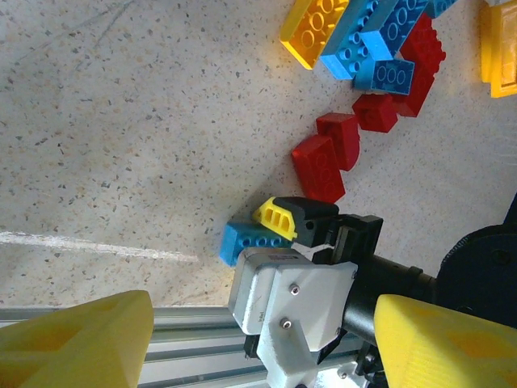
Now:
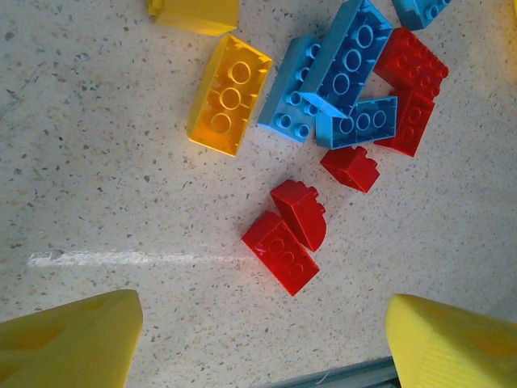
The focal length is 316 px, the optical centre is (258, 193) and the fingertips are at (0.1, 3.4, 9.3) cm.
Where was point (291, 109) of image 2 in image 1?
[351, 46]
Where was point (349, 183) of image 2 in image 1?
[372, 126]
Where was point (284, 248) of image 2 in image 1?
[326, 164]
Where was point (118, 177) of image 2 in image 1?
[218, 65]
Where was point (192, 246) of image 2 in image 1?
[255, 148]
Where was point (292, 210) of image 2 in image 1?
[341, 129]
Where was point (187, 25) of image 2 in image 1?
out of view
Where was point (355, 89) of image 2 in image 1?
[399, 40]
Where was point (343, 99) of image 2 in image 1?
[391, 44]
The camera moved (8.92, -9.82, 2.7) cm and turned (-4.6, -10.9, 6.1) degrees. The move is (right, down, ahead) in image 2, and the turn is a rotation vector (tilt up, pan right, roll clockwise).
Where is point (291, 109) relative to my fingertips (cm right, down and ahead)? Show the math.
In image 1: (351, 46)
Lens distortion: small
With the camera's turn undone = (351, 46) rotated by (4.6, 10.9, -6.1) degrees = (407, -13)
Shift in y = -13 - 109 = -122 px
Pixels from centre = -13 - 193 = -206 px
Depth = (focal length * move down - pixels from centre * move ahead) / shift = (316 * (-9.82) - (-206) * 2.7) / (-122) = (-3103.12 - (-556.2)) / (-122) = -2546.92 / (-122) = 20.9 cm
Right of the camera = (x - centre x) * depth / focal length = (291 - 258) * 20.9 / 316 = 2.2 cm
Down from the camera = (y - centre y) * depth / focal length = (109 - 193) * 20.9 / 316 = -5.6 cm
From the fingertips = (right, down, depth) - fingertips = (2.2, -5.6, 20.9) - (0.1, 3.4, 9.3) = (2.1, -9.0, 11.6) cm
Between the fingers? no
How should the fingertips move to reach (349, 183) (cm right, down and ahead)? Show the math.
In image 1: (372, 126)
Lens distortion: small
With the camera's turn undone = (372, 126) rotated by (4.6, 10.9, -6.1) degrees = (439, 75)
Shift in y = 75 - 183 = -108 px
Pixels from centre = 75 - 193 = -118 px
Depth = (focal length * move down - pixels from centre * move ahead) / shift = (316 * (-9.82) - (-118) * 2.7) / (-108) = (-3103.12 - (-318.6)) / (-108) = -2784.52 / (-108) = 25.8 cm
Right of the camera = (x - centre x) * depth / focal length = (349 - 258) * 25.8 / 316 = 7.4 cm
Down from the camera = (y - centre y) * depth / focal length = (183 - 193) * 25.8 / 316 = -0.8 cm
From the fingertips = (right, down, depth) - fingertips = (7.4, -0.8, 25.8) - (0.1, 3.4, 9.3) = (7.3, -4.2, 16.5) cm
Between the fingers? no
